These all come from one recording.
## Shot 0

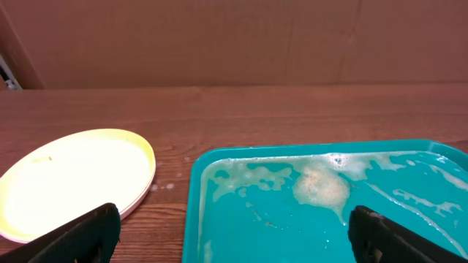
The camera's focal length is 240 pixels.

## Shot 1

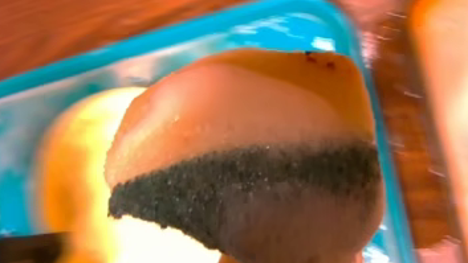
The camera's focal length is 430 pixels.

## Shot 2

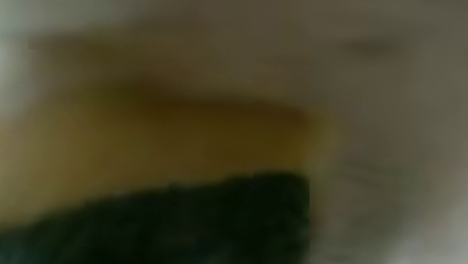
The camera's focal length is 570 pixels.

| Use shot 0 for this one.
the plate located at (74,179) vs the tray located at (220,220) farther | The plate |
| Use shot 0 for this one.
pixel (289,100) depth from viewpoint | 55 cm |
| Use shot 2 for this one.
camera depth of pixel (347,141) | 7 cm |
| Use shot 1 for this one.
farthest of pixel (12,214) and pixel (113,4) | Pixel (12,214) |
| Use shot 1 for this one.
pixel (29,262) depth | 33 cm |
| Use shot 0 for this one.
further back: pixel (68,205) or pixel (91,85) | Pixel (91,85) |
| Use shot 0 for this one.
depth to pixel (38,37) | 56 cm |
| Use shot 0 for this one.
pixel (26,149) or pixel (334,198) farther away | Pixel (26,149) |
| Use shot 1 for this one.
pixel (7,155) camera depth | 45 cm |
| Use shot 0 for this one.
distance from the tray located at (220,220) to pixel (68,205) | 19 cm |
